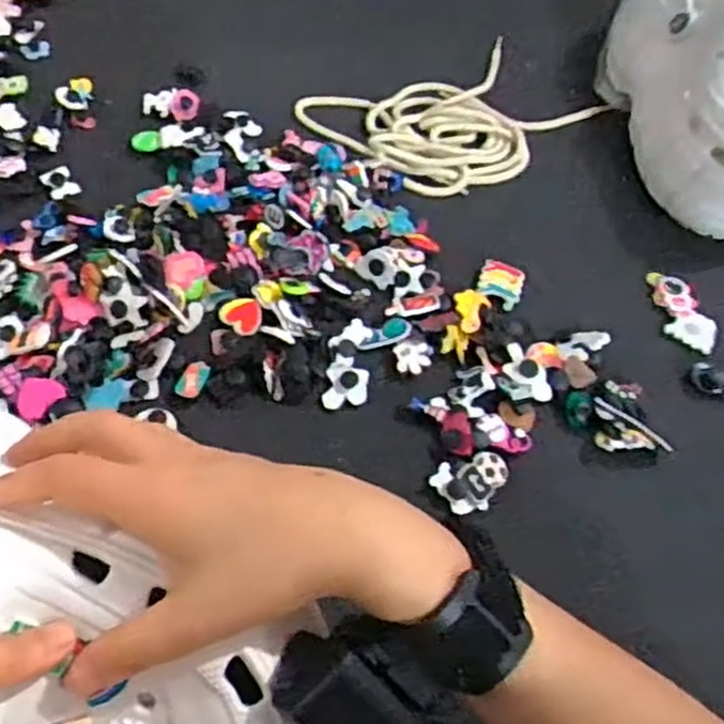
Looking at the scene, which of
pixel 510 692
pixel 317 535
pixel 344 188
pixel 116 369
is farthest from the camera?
pixel 344 188

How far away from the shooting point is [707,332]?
519mm

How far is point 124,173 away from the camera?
0.557 meters

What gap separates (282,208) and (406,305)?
10.9cm

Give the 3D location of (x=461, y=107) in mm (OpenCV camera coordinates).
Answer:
(79, -206, 615)

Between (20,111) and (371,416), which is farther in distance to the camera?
(20,111)

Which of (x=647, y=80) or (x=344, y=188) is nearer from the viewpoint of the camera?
(x=344, y=188)

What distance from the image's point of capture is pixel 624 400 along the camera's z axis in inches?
18.88

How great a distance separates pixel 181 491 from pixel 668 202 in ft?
1.408

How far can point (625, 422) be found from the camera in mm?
470

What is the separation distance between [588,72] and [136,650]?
0.612 meters

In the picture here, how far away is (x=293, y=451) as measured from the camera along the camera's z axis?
1.504ft

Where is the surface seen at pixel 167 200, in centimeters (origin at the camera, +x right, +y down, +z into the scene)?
(-13.6, -11.3, 51.4)

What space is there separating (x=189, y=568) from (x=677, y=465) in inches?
12.02

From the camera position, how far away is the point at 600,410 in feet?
1.564

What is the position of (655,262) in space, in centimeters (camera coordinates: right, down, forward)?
(20.0, -7.0, 54.9)

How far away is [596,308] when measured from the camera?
0.588m

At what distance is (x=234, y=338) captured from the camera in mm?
481

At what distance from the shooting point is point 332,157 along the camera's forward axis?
57.0 centimetres

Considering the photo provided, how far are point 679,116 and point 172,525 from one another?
0.474 meters

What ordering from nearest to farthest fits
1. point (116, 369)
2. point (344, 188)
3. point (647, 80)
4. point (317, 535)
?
point (317, 535) → point (116, 369) → point (344, 188) → point (647, 80)

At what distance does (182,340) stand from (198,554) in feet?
0.762
